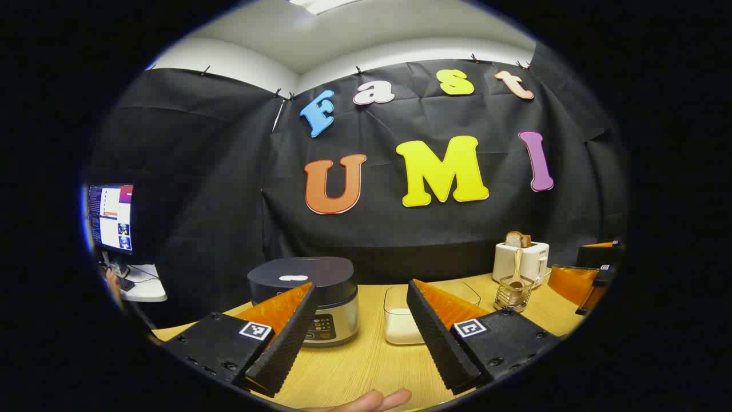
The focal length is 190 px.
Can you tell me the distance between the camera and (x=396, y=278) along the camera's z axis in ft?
2.076

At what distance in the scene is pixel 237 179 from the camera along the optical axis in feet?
2.324

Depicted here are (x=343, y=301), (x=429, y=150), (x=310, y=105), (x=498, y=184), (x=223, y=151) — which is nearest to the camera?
(x=343, y=301)

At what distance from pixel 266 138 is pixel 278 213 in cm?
51.0

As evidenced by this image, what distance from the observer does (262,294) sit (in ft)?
0.684

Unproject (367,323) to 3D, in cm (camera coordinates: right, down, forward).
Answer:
(0.5, 31.4, 35.5)

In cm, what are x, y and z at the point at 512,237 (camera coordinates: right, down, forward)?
(45.0, 10.2, 41.0)

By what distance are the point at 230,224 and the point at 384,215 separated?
0.687 m

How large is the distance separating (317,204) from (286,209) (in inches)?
6.38

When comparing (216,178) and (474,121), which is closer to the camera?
(474,121)

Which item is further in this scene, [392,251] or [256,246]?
[256,246]

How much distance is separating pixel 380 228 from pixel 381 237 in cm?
3.7

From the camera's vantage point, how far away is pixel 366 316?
39.1cm

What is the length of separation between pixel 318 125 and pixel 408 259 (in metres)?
0.805

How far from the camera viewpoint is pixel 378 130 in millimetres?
685

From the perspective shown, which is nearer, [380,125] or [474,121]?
[474,121]

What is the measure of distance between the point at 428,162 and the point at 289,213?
2.002 ft

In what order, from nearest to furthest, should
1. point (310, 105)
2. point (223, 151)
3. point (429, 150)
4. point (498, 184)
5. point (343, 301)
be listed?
point (343, 301) < point (498, 184) < point (429, 150) < point (223, 151) < point (310, 105)

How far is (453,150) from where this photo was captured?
1.818 ft

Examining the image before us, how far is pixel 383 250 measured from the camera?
62.3 centimetres

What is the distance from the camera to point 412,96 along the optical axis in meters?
0.646

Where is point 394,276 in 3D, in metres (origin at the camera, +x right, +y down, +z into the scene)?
(0.109, 0.293, 0.633)

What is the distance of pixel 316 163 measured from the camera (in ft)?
2.491
